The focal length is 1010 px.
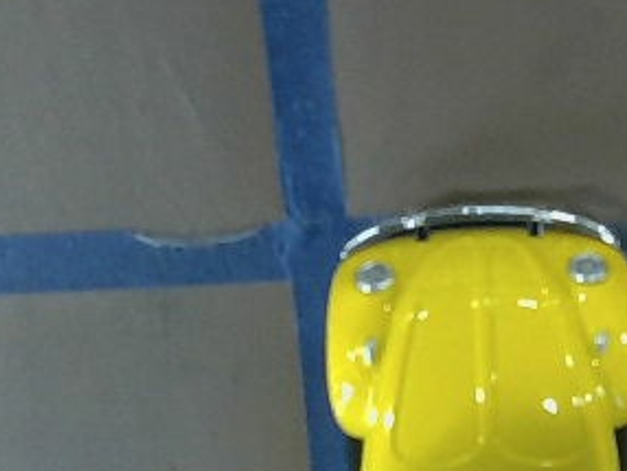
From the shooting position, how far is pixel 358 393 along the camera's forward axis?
0.147 m

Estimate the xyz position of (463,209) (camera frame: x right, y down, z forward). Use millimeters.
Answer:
(24, -4, 159)

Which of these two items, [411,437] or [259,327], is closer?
[411,437]

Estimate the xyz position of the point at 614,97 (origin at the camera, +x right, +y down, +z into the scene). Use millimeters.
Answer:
(47, -22, 156)

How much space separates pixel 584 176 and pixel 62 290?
87 millimetres

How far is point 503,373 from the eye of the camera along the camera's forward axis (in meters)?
0.139

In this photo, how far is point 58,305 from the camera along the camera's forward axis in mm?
173

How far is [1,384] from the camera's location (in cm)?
17.7

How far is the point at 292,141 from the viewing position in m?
0.163

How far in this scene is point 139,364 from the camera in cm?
17.3

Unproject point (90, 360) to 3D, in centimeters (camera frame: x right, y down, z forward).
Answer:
(-3.7, 2.1, 17.4)

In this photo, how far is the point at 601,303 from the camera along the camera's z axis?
0.143m

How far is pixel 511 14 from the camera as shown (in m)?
0.155

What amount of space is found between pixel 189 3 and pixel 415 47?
0.117ft

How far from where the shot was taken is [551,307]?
0.463 ft

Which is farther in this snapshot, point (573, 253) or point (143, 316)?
point (143, 316)

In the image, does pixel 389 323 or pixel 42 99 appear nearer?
pixel 389 323

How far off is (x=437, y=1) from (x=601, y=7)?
2.5cm
